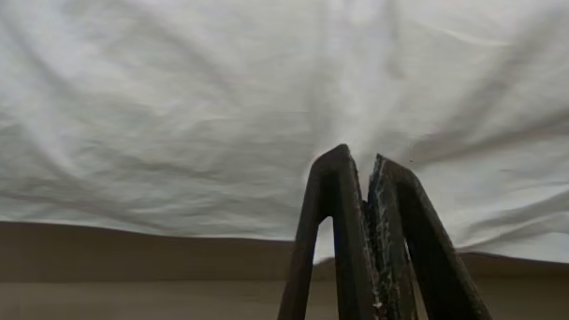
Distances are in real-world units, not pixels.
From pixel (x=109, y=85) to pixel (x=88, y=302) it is 532 millimeters.
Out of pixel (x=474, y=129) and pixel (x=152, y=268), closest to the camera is pixel (x=474, y=129).
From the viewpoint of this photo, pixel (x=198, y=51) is 442 millimeters away.
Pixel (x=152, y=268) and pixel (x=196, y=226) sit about 398 millimeters from each other.
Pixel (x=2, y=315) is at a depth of 884 millimeters.
